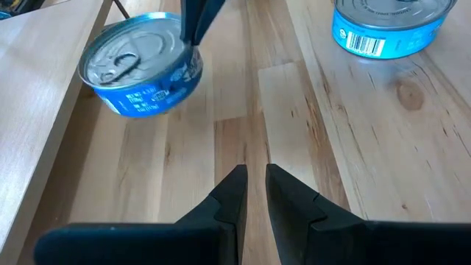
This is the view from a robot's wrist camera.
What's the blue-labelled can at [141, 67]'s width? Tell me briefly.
0.066 m, roughly.
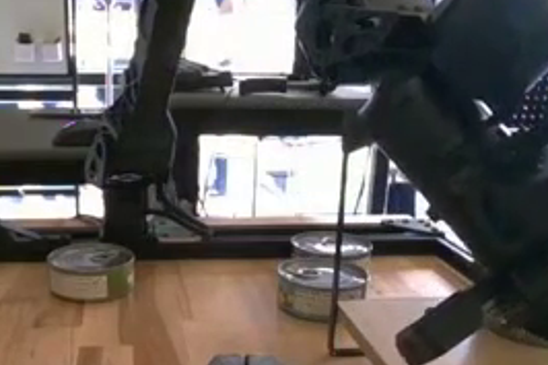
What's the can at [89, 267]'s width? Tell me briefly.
0.080 m, roughly.
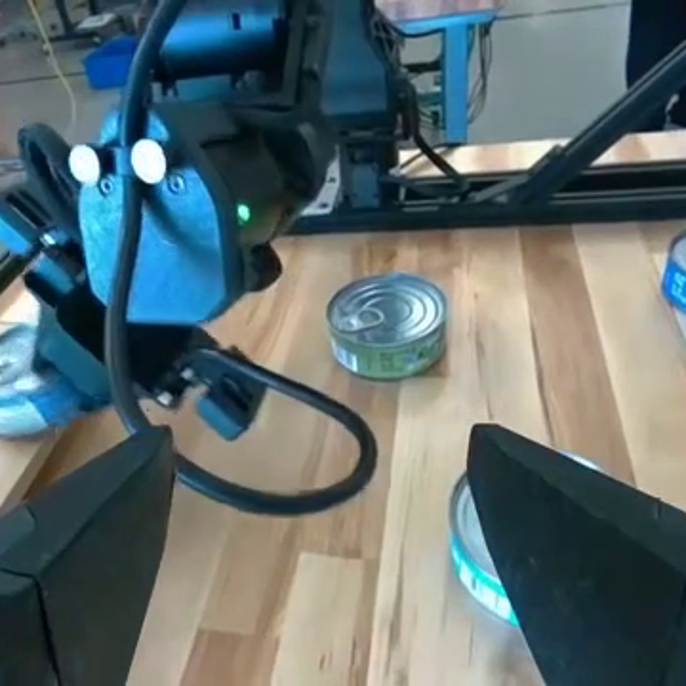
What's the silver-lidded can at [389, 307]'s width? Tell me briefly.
0.080 m, roughly.
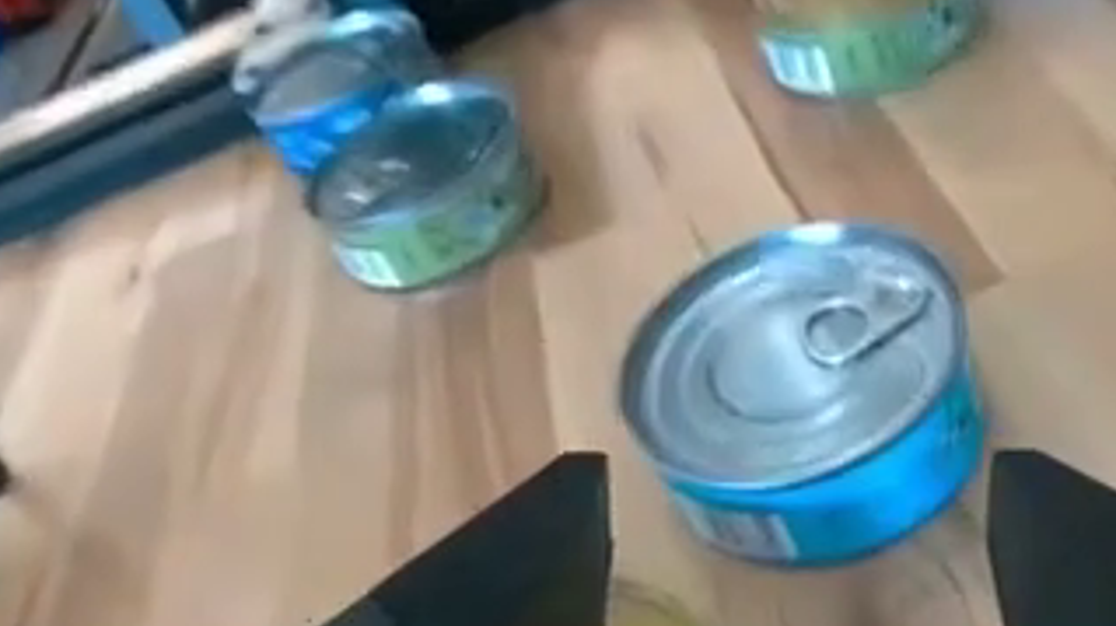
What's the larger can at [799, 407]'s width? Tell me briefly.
0.077 m, roughly.
